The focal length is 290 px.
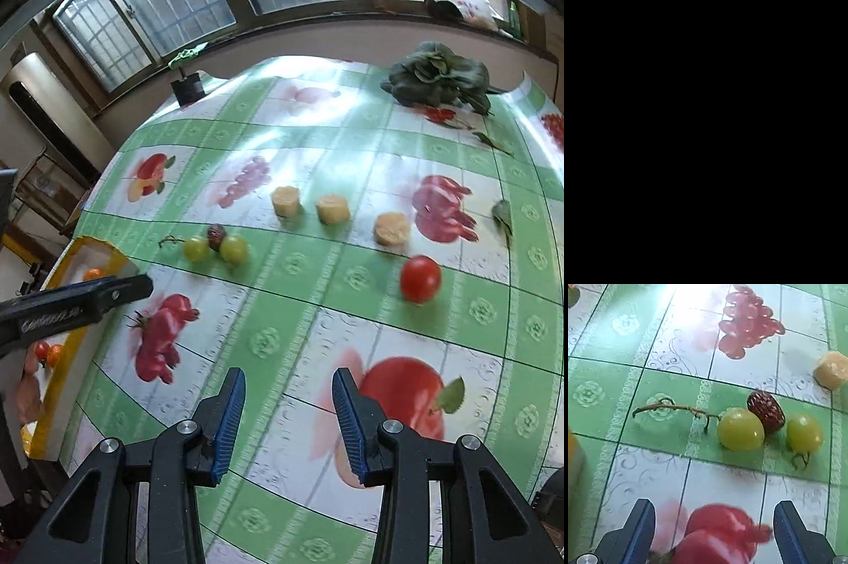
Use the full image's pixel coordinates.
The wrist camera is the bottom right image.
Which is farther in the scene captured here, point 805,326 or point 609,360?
point 805,326

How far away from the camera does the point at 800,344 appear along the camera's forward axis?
0.229 metres

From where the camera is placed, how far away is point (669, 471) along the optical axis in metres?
0.173

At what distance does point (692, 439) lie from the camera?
0.600 feet

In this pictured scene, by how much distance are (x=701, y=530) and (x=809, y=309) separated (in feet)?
0.729

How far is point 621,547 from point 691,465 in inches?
3.72

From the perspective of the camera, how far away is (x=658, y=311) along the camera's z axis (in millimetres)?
225

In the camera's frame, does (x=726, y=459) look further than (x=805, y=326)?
No

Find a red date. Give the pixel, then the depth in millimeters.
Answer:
(766, 411), 179 millimeters

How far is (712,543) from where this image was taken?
0.518 ft

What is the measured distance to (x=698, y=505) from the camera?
0.166 m

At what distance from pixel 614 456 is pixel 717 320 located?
136 millimetres

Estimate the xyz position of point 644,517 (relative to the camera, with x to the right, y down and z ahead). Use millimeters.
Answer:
(-25, 36, 105)

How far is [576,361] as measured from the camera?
197mm

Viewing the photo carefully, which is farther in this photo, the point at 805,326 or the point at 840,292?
the point at 840,292

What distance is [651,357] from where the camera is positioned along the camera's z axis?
0.206 m

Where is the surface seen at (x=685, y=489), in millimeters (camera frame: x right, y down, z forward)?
(-14, 39, 169)

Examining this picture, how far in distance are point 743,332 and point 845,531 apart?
171mm
